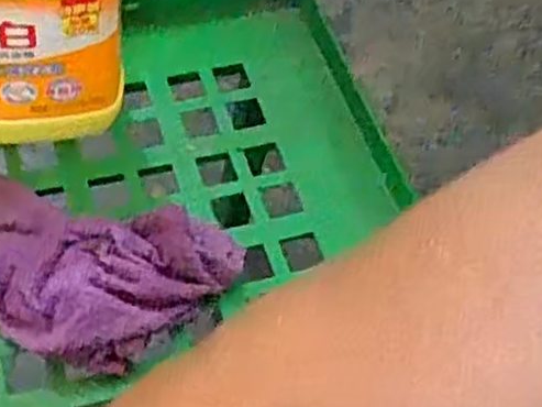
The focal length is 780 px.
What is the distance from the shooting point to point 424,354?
27.2cm

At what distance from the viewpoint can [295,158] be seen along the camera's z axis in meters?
0.564

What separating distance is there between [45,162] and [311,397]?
1.026 ft

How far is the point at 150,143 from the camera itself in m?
0.546

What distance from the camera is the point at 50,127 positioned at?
0.502 meters

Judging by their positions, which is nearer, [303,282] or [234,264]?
[303,282]

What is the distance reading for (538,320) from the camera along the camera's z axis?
10.33 inches

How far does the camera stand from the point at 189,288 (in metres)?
0.467

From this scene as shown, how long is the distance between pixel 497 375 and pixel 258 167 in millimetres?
307

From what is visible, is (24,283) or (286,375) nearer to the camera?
(286,375)

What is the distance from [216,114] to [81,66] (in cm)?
13.4

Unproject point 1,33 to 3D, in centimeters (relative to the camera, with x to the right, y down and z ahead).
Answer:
(-15.0, -9.5, 42.0)

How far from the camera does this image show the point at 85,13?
0.424 metres

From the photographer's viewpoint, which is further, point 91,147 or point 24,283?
point 91,147

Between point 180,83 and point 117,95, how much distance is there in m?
0.106

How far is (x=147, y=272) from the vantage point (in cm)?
45.4

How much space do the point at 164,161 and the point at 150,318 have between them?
13.3cm

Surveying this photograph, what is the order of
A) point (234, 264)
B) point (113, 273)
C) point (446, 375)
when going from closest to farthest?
point (446, 375)
point (113, 273)
point (234, 264)

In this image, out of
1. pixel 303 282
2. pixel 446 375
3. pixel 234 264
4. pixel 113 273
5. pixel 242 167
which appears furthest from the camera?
pixel 242 167

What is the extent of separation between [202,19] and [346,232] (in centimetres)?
21.2

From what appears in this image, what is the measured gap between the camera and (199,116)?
0.563m

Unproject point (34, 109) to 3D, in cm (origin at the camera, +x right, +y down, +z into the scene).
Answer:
(-15.0, -6.0, 48.2)

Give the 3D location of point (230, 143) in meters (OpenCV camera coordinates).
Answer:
(-0.030, -0.043, 0.560)
